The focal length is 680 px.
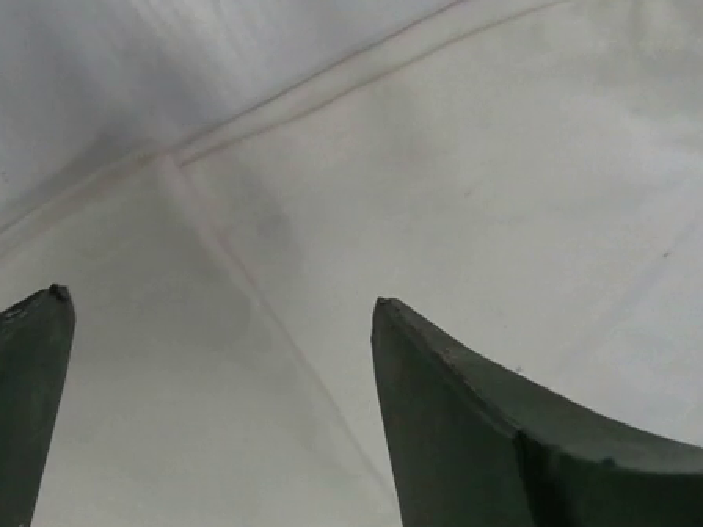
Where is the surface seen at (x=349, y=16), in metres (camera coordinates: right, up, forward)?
(-0.001, 0.067, 0.184)

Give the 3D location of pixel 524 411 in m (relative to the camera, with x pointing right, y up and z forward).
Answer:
(0.021, -0.018, 0.089)

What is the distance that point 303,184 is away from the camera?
0.198m

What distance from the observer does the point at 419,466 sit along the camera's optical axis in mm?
114

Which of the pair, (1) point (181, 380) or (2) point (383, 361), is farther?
(1) point (181, 380)

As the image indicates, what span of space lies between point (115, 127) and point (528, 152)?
129 mm

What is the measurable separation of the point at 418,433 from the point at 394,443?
0.020 meters

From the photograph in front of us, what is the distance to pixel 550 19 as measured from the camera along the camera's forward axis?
20.9 cm

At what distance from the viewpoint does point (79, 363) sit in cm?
19.3

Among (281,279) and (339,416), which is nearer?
(281,279)

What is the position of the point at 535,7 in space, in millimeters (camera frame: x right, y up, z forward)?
(53, 75, 205)

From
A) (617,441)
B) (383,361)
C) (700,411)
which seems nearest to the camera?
(617,441)

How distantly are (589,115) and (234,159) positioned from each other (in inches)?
4.58

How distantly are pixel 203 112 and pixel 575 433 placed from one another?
0.429ft

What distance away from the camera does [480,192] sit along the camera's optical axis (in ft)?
0.736

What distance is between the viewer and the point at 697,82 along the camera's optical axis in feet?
0.787

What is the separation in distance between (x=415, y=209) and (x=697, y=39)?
107 millimetres

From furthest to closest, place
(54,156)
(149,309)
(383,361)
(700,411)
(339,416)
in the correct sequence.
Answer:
(700,411) → (339,416) → (149,309) → (54,156) → (383,361)

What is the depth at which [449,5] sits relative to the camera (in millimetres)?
194

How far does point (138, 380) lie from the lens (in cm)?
20.3

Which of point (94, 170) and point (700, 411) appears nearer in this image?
point (94, 170)

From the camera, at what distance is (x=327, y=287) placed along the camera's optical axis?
0.708 ft

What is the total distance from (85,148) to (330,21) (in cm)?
7.4
